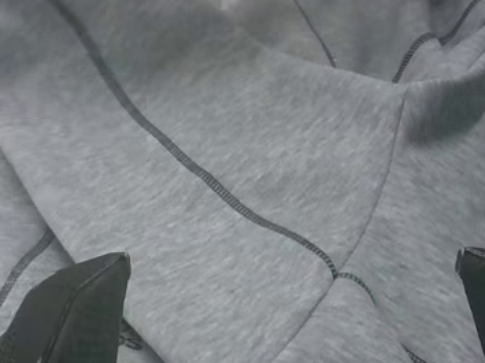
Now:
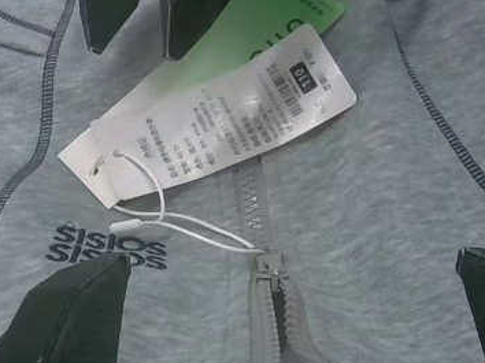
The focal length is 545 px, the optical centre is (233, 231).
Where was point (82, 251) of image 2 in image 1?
hidden
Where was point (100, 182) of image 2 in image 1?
hidden
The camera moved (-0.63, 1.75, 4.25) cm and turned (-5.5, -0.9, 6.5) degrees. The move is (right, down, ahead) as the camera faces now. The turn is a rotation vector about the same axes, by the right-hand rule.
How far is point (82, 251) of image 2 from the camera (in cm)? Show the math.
Same point in image 1: hidden, so can't triangulate
Estimated depth: about 18.1 cm
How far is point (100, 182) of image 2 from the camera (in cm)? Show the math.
Same point in image 1: hidden, so can't triangulate
Estimated depth: about 20.0 cm
